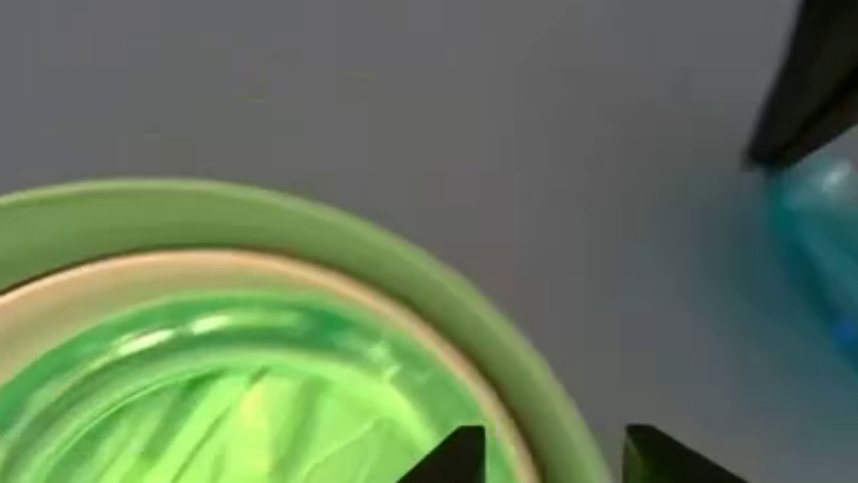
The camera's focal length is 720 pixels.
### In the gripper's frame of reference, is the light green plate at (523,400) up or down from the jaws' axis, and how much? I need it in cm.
down by 4.6

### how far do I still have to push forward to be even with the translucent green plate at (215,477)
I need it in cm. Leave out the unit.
8.2

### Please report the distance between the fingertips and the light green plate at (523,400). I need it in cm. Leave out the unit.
12.4

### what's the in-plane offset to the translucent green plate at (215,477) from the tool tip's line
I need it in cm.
left by 8.9 / down by 5.6

